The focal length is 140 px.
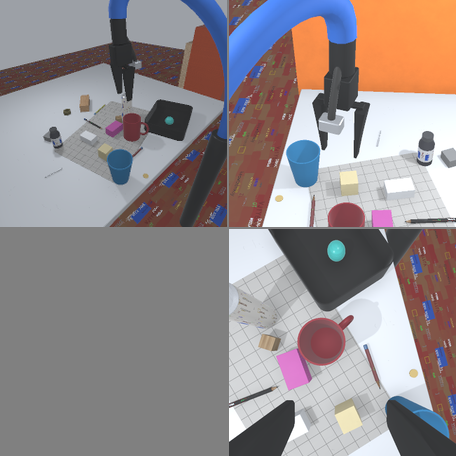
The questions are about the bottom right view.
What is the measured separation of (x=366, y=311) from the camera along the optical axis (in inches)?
13.22

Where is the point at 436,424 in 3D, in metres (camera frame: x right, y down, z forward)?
(0.167, 0.146, 0.253)

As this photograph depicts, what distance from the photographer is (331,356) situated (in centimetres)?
32.5

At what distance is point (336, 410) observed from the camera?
300mm

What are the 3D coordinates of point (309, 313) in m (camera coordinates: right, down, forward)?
(-0.077, -0.068, 0.330)

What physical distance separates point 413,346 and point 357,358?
0.135 meters

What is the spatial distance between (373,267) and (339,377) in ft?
0.887

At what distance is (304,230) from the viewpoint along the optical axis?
332mm

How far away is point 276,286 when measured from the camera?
329 mm

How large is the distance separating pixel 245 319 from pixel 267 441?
230 millimetres

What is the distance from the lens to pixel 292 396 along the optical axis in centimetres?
32.4

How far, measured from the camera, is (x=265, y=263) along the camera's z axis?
0.331 meters

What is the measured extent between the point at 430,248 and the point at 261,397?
1559mm

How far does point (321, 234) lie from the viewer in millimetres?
333

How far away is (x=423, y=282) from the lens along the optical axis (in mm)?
1181

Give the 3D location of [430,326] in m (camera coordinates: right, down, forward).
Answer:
(0.723, -0.129, 1.172)

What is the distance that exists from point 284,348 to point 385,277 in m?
0.293
